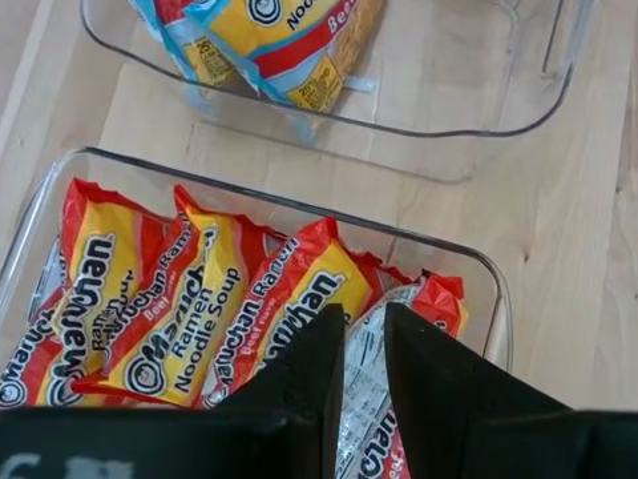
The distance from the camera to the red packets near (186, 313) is 227 millimeters.
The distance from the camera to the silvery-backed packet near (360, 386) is 198 millimeters.
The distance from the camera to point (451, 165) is 301 millimeters.
